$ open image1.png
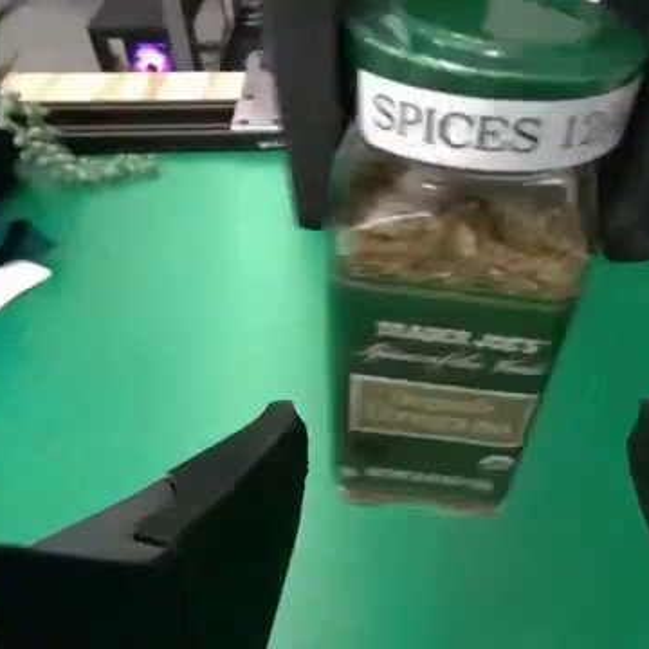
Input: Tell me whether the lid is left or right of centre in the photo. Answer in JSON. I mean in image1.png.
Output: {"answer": "right"}
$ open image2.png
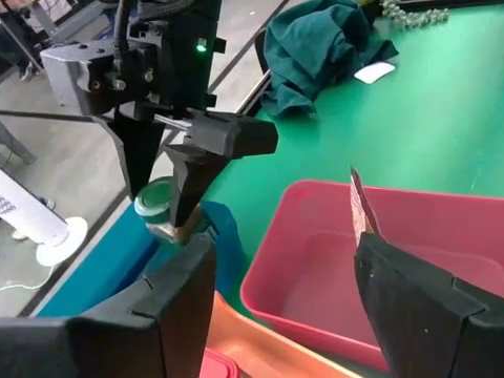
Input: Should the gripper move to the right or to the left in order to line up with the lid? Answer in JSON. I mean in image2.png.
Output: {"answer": "left"}
